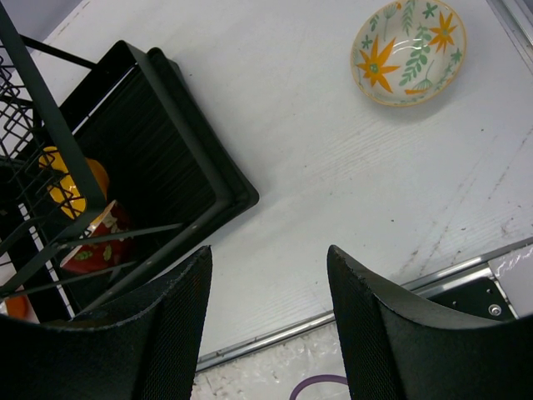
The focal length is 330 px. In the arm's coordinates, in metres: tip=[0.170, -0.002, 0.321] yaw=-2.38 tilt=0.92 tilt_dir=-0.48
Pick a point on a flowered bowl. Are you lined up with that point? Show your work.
Flowered bowl: at (410, 47)
Spot straight below the gripper: (364, 213)
Error right in the picture ≈ 0.057 m
Error up in the picture ≈ 0.206 m
Picture right, in the arm's axes = (cos(yaw), sin(yaw)) = (cos(-2.38), sin(-2.38)) = (-0.724, -0.690)
Picture up, in the arm's axes = (-sin(yaw), cos(yaw)) = (0.690, -0.724)
Move = error right × picture right + error up × picture up = 0.057 × (-0.724, -0.690) + 0.206 × (0.690, -0.724) = (0.101, -0.188) m
Goal = tip + move = (0.170, -0.002) + (0.101, -0.188) = (0.271, -0.190) m
Distance to move = √(0.101² + (-0.188)²) = 0.213 m
Lined up (within 0.02 m)? 0.213 ≥ 0.02, so no
